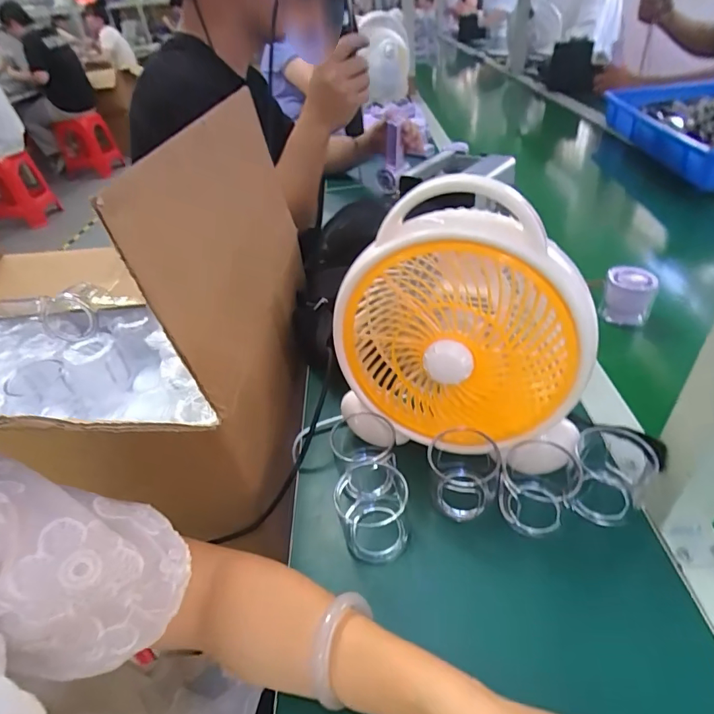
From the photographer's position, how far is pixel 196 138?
528 millimetres

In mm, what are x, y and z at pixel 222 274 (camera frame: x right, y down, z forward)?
(-195, -120, 669)

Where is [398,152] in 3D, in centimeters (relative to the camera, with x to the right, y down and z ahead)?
(8.7, -43.4, 98.0)

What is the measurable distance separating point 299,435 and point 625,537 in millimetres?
316

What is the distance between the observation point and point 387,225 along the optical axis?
35.4 centimetres

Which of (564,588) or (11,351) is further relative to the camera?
(11,351)

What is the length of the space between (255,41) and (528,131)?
1.656m

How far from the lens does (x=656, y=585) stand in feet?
1.217

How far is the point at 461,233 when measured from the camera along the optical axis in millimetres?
323

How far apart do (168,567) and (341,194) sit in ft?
3.238

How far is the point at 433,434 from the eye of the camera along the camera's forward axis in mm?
423

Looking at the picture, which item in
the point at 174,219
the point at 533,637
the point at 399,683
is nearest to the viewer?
the point at 399,683

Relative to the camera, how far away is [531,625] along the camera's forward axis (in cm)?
40.3

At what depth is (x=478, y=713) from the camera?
24.0 cm

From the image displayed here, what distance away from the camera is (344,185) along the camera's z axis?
1170mm

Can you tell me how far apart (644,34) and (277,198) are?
1.539 meters

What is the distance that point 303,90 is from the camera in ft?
7.460

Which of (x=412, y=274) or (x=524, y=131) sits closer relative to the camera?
(x=412, y=274)

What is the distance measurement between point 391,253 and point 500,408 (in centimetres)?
15.6

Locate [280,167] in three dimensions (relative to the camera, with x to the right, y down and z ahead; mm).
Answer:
(-127, -317, 773)

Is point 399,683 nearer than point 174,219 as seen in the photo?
Yes

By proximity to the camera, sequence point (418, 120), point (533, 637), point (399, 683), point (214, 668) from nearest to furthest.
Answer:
point (399, 683)
point (533, 637)
point (214, 668)
point (418, 120)

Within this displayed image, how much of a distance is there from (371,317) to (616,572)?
12.48 inches
